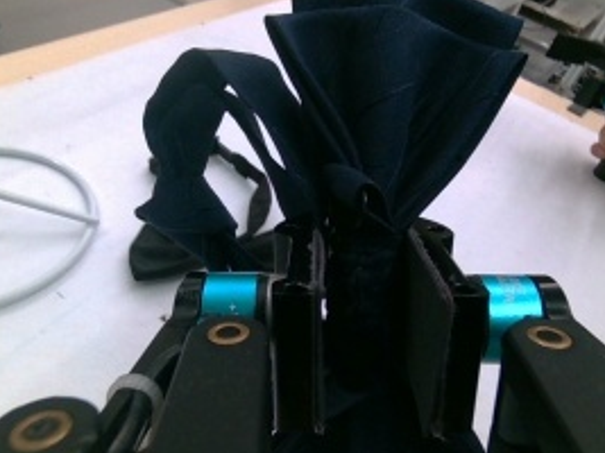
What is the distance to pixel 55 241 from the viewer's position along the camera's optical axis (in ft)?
0.952

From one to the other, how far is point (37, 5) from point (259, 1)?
159.4 centimetres

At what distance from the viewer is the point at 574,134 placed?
21.01 inches

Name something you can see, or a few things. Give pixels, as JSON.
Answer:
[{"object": "strap", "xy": [191, 155]}, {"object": "cloth", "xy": [375, 107]}]

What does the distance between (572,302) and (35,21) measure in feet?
6.401

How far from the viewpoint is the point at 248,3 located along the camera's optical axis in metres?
0.622

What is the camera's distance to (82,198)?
1.048 feet

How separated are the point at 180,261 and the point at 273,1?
479 mm

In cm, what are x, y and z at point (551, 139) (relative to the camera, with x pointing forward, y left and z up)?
(51.4, -26.3, 9.2)

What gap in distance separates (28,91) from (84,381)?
0.850ft

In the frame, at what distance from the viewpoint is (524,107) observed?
558mm

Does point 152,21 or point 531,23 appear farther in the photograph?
point 531,23

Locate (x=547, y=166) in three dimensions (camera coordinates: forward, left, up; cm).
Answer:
(47.1, -23.7, 5.8)

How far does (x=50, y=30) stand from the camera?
1719 mm

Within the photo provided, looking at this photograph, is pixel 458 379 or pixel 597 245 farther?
pixel 597 245

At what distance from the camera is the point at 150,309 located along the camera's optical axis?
270 millimetres

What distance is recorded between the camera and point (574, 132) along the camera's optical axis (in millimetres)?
537

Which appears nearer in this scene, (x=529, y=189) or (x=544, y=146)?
(x=529, y=189)
